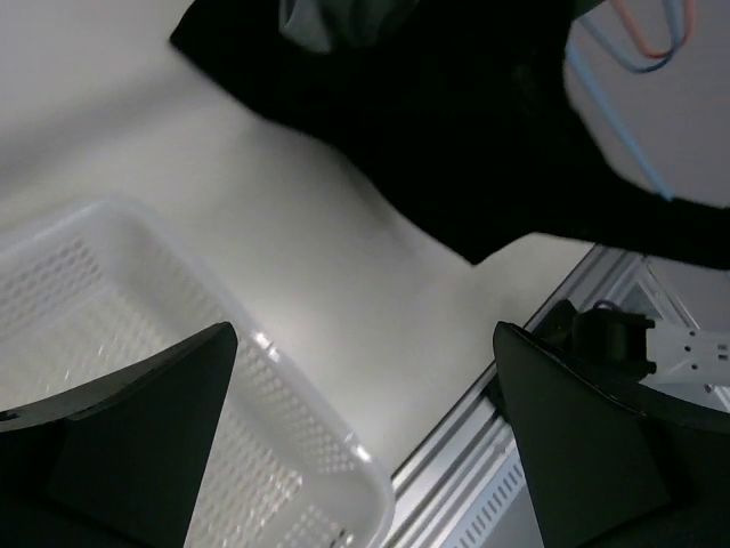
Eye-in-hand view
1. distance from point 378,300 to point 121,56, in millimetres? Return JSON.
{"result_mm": 381}
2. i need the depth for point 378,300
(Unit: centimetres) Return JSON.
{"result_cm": 52.0}
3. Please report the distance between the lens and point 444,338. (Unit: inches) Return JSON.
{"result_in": 21.4}
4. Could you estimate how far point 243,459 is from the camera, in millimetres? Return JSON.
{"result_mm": 418}
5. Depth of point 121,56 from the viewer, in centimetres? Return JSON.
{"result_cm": 46.8}
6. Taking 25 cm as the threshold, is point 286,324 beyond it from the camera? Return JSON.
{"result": true}
